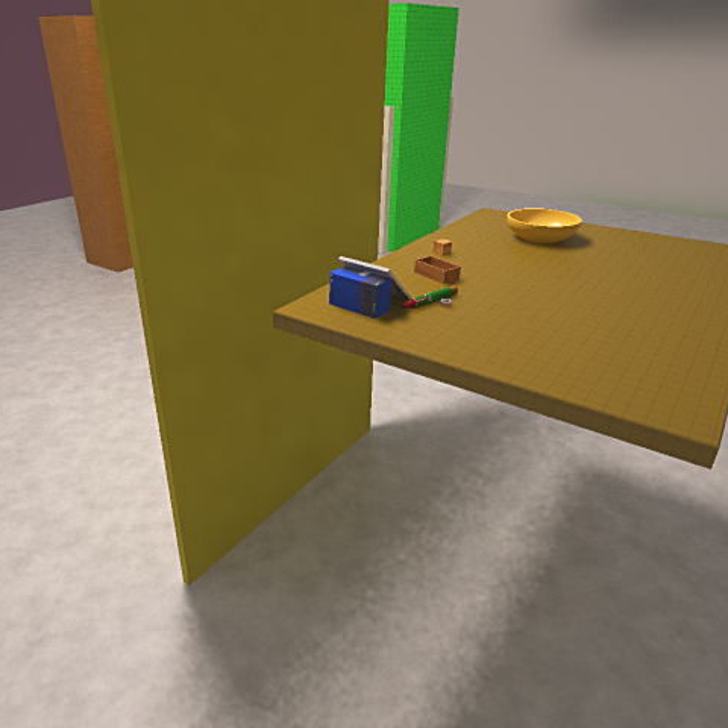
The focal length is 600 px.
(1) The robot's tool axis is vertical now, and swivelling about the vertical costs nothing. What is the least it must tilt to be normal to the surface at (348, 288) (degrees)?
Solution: Roughly 90 deg.
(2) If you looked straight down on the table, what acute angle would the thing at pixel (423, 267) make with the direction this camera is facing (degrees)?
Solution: Roughly 40 deg.
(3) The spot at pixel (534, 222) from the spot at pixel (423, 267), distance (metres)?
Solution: Roughly 0.406 m.
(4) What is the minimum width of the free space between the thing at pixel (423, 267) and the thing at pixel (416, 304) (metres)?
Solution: Roughly 0.042 m.
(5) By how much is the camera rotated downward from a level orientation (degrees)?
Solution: Roughly 28 deg.
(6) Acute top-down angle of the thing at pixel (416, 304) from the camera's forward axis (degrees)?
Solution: Roughly 48 deg.
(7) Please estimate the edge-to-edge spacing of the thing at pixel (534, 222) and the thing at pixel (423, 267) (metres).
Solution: Roughly 0.251 m.
